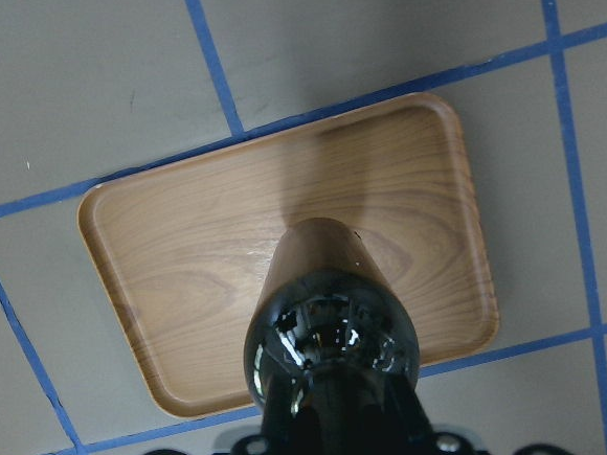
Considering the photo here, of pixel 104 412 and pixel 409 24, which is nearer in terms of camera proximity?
pixel 409 24

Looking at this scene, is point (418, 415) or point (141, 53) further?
point (141, 53)

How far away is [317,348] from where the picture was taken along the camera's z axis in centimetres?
17.8

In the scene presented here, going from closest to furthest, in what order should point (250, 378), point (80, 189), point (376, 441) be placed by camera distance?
point (376, 441) → point (250, 378) → point (80, 189)

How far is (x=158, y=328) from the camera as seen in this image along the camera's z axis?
415mm

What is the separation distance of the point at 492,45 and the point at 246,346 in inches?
11.19

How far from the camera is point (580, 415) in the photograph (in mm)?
444

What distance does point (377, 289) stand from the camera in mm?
203

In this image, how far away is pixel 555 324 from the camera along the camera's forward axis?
0.416 meters

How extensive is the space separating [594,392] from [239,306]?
330 millimetres

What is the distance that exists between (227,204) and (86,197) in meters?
0.110

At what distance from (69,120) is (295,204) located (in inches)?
7.18

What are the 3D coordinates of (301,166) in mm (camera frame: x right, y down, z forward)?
(-1, -47, 375)

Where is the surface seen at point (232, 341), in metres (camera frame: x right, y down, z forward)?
(-0.061, 0.099, 0.419)

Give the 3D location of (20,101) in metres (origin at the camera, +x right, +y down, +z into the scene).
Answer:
(-0.212, -0.094, 0.360)

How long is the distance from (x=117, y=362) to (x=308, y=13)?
32.8 cm

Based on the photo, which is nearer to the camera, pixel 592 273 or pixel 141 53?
pixel 141 53

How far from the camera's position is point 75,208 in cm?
38.4

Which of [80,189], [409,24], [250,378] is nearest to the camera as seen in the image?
[250,378]

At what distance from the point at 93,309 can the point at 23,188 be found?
0.369ft

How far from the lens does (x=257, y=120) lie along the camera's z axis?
1.199 ft

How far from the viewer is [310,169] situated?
37.6cm

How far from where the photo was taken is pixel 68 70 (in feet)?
1.163
